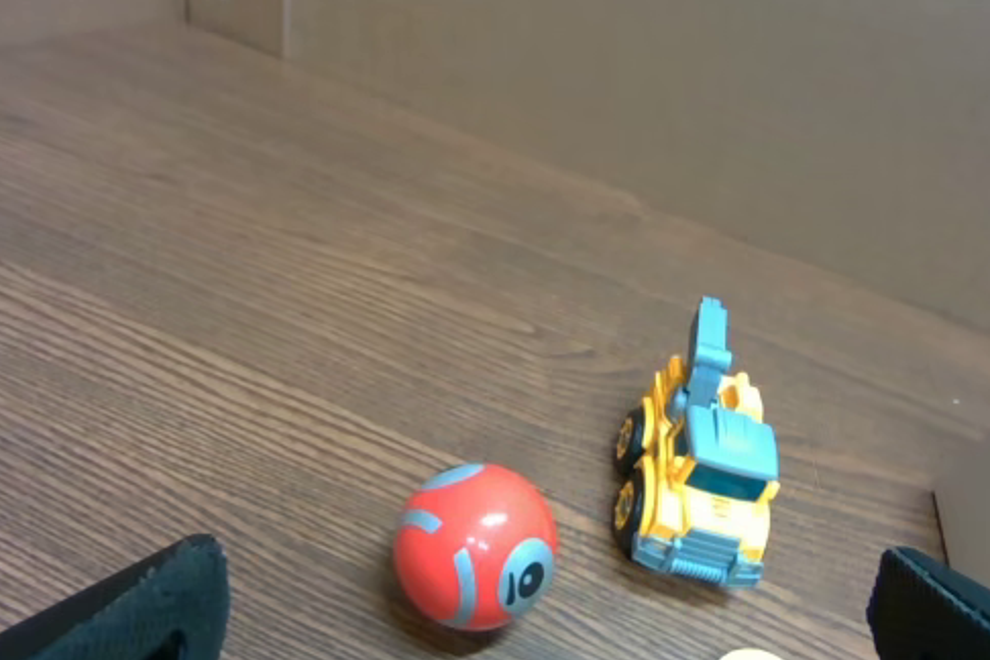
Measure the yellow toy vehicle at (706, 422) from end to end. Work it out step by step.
True size ≈ 12.0 cm
Edge pixels: (676, 573), (727, 317)
Apparent size = √((727 − 676)² + (573 − 317)²) = 261 px
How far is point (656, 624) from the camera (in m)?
0.275
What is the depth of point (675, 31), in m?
0.535
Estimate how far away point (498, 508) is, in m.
0.228
